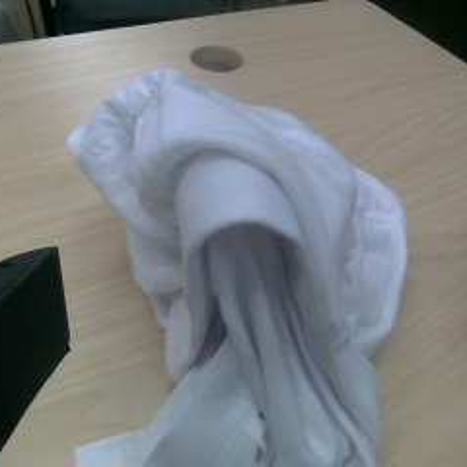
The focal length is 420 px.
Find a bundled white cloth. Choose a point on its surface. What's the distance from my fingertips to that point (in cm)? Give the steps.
Where the fingertips would meet: pixel (263, 261), depth ≈ 11.4 cm
Bundled white cloth: pixel (238, 257), depth ≈ 13.7 cm
Forward = object depth - fingertip depth = 13.7 - 11.4 = 2.3 cm
Right of the fingertips ≈ -0.6 cm
Down from the fingertips ≈ 0.0 cm
Total distance = sqrt(forward^2 + right^2 + down^2) = sqrt(2.3^2 + (-0.6)^2 + 0.0^2) = 2.4 cm
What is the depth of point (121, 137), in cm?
19.3
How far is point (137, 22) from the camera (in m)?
0.962
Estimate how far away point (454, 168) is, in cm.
32.5
